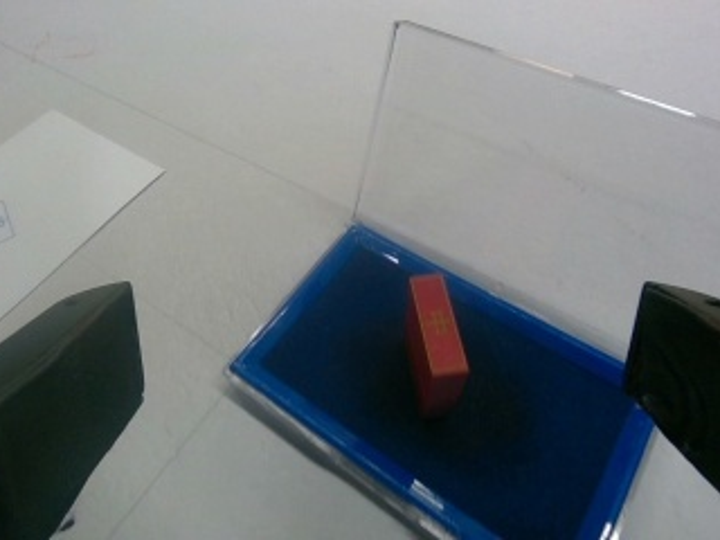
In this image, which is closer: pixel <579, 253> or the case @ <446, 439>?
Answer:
case @ <446, 439>
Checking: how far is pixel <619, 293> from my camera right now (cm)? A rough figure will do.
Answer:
21
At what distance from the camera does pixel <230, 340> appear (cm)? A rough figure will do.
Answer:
21
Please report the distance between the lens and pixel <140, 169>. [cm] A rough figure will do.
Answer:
26
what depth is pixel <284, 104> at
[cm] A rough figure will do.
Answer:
29
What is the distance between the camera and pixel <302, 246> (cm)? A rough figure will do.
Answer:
23
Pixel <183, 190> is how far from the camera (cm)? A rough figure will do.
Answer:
25
